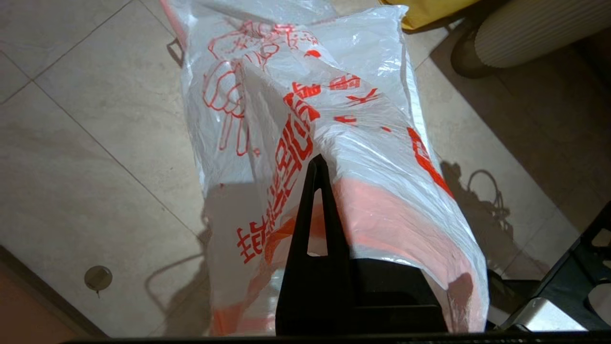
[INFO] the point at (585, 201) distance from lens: 37.3 inches
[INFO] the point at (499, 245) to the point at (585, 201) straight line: 12.8 inches
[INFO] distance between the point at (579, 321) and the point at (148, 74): 36.9 inches
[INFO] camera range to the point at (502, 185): 35.6 inches
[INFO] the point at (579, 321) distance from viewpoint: 16.8 inches
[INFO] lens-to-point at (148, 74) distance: 29.6 inches
